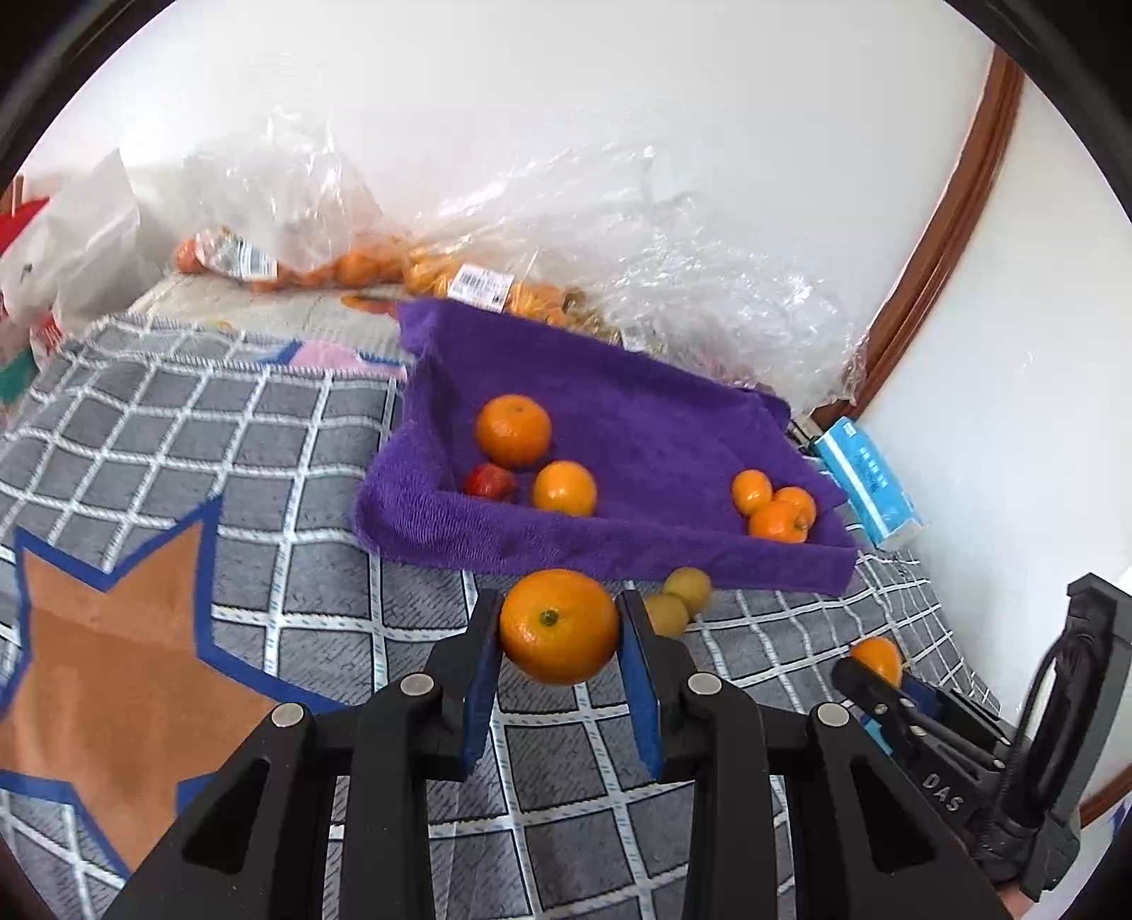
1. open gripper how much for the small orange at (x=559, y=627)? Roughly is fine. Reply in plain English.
Maybe 3 centimeters.
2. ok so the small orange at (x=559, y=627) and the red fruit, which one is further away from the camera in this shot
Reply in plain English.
That's the red fruit.
